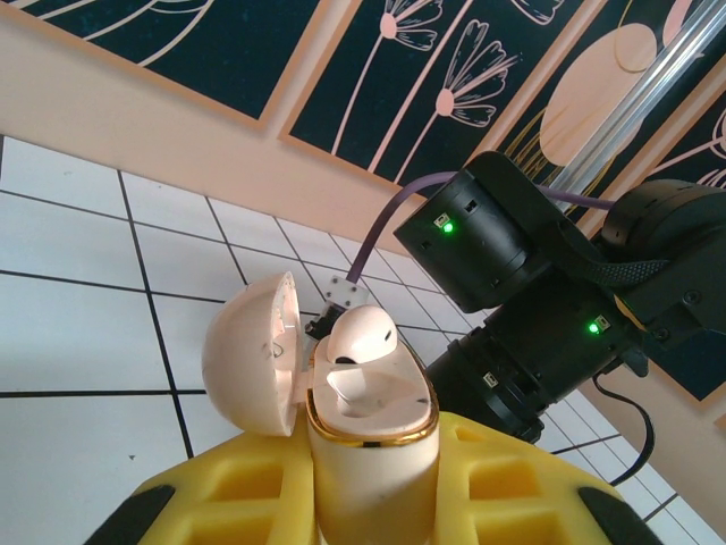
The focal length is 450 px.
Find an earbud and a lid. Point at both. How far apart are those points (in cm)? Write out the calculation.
Earbud: at (364, 335), depth ≈ 8.7 cm
Lid: at (253, 345), depth ≈ 6.8 cm
Gap across the image ≈ 1.7 cm
Depth gap = 8.7 - 6.8 = 1.9 cm
Total distance = √(gap across the image² + depth gap²) = √(1.7² + 1.9²) = 2.5 cm
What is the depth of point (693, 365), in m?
0.71
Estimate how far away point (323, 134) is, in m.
0.57
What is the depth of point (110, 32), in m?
0.40
